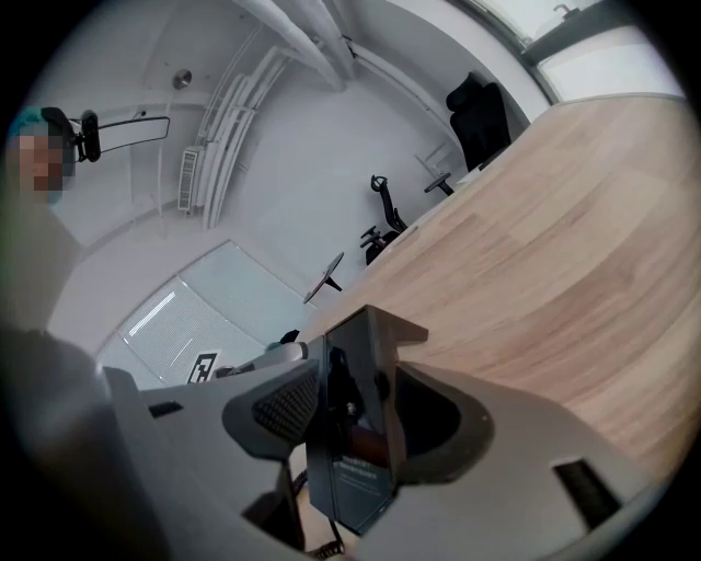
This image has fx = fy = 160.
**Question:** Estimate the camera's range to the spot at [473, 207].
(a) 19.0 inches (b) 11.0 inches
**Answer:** b

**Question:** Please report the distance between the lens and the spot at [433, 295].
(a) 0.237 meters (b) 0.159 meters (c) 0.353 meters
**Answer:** a

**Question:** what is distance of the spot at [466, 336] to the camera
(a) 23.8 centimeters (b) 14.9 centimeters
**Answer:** b

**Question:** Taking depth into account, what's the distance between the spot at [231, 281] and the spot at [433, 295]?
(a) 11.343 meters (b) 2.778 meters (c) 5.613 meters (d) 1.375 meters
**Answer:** b

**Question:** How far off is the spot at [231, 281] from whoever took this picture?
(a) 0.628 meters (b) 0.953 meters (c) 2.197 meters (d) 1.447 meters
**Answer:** c

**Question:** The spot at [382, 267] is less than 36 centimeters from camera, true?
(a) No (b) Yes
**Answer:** a

